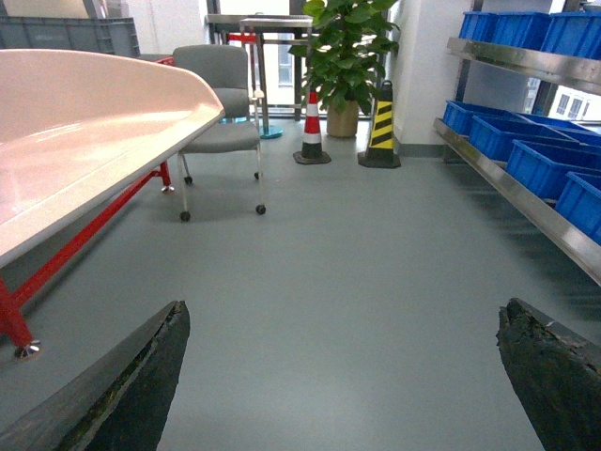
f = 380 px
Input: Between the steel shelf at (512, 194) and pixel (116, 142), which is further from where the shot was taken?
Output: the steel shelf at (512, 194)
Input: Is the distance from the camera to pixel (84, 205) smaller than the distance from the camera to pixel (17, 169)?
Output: yes
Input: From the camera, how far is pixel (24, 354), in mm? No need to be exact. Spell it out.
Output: one thousand three hundred ninety-two millimetres
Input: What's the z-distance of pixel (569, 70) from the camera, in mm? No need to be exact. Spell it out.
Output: one thousand five hundred three millimetres
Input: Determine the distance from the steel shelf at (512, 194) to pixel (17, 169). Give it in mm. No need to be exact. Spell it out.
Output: two thousand sixty-three millimetres
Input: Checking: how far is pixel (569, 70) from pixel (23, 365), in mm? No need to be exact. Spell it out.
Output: two thousand three hundred seventy-two millimetres
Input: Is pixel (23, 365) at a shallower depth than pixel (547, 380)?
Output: no
